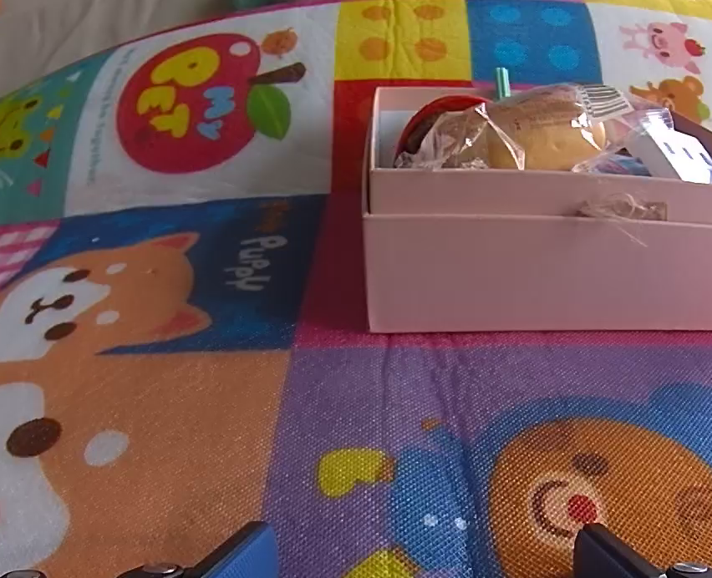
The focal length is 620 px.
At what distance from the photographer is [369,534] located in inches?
6.36

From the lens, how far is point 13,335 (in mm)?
279

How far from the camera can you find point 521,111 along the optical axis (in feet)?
0.806

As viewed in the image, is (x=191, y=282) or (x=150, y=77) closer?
(x=191, y=282)

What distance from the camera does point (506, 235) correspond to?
9.15 inches

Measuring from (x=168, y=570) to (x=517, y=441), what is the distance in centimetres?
12.9

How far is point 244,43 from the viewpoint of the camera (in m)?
0.464

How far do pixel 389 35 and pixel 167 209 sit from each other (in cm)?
20.8

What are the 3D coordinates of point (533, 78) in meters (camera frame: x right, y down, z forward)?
(0.127, -0.162, 0.438)

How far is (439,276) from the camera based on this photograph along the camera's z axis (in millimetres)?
242

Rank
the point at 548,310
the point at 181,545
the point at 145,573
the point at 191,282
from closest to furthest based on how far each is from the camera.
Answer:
the point at 145,573, the point at 181,545, the point at 548,310, the point at 191,282

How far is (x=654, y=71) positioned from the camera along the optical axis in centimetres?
43.7

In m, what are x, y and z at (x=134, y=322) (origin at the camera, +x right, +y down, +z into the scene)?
(-0.102, 0.013, 0.277)

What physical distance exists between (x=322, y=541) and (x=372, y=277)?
0.111 metres

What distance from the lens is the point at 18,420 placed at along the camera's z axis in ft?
0.706

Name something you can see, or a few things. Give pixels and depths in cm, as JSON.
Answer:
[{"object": "pink box", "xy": [589, 271], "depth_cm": 23.7}, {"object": "play mat", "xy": [338, 438], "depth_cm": 19.9}]

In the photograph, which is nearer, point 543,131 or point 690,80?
point 543,131

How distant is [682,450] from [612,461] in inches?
1.07
